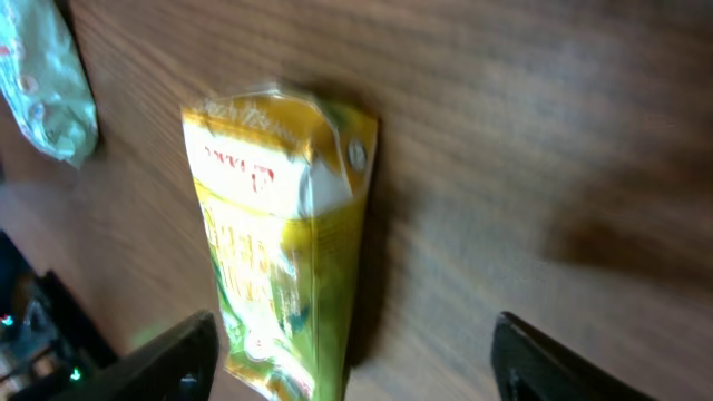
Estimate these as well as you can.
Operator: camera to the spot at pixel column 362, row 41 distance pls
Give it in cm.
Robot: about 12.0 cm
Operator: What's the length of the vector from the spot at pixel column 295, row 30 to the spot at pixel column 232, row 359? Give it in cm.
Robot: about 14.2 cm
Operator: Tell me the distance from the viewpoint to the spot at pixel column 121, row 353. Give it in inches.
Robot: about 15.3 in
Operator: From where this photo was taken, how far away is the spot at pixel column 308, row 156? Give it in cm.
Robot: about 9.8 cm
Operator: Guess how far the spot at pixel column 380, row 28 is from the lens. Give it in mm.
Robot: about 115 mm
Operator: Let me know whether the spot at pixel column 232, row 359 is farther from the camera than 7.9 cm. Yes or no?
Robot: yes
